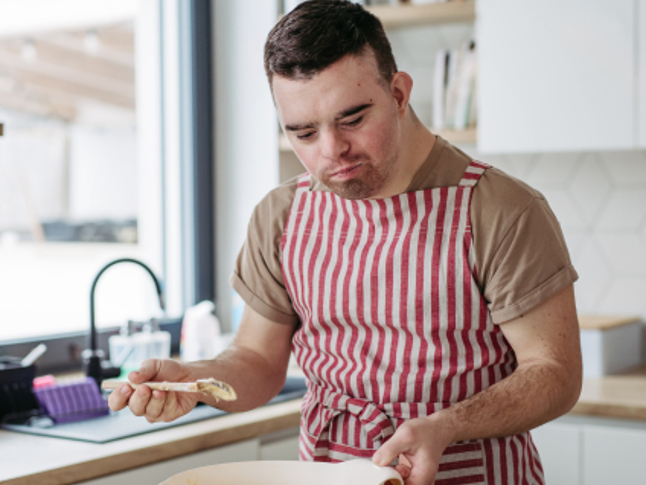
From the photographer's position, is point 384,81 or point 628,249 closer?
point 384,81

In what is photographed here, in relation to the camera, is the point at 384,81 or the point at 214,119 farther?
the point at 214,119

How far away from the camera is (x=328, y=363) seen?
1.60 m

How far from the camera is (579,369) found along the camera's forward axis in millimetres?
1442

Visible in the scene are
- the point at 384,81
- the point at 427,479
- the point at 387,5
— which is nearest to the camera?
the point at 427,479

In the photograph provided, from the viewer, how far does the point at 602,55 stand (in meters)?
2.59

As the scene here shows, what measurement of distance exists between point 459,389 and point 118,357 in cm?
133

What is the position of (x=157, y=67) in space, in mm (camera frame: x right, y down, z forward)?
(-540, -570, 3261)

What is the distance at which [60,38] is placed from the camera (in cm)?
301

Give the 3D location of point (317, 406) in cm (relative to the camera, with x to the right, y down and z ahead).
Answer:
(-1, 27, 162)

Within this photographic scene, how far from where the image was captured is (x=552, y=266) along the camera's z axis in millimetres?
1432

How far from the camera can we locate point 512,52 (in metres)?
2.71

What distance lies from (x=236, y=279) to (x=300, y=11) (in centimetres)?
51

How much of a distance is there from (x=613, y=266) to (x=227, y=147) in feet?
4.17

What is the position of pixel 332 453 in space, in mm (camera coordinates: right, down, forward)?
(16, 335, 1583)

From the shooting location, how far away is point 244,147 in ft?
10.6

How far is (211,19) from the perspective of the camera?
330cm

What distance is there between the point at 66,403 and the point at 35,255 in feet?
2.54

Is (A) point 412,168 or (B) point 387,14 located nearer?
(A) point 412,168

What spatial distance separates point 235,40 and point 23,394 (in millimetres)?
1466

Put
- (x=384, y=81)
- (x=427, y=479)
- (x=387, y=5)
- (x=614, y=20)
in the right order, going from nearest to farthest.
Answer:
(x=427, y=479)
(x=384, y=81)
(x=614, y=20)
(x=387, y=5)

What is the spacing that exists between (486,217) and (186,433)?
3.03 feet

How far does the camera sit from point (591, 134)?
262 centimetres
